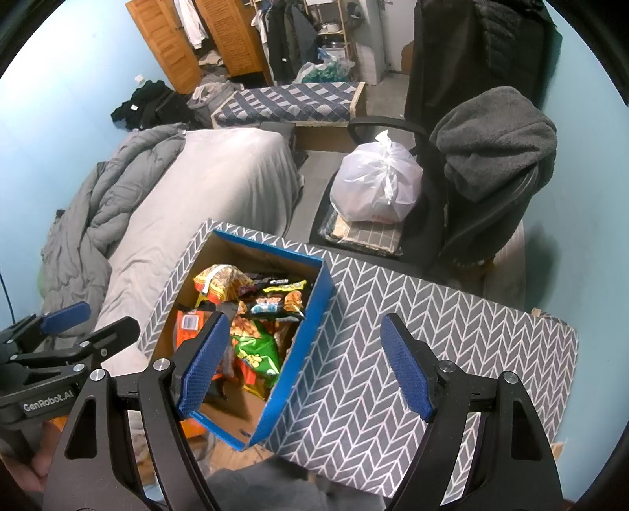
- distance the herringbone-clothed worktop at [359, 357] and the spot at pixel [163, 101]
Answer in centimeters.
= 194.7
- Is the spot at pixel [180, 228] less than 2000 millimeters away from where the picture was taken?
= yep
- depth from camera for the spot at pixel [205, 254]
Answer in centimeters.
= 40.3
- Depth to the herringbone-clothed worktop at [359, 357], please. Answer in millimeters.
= 349
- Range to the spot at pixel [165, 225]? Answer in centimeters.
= 94.2
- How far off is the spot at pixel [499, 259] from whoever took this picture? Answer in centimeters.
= 78.8
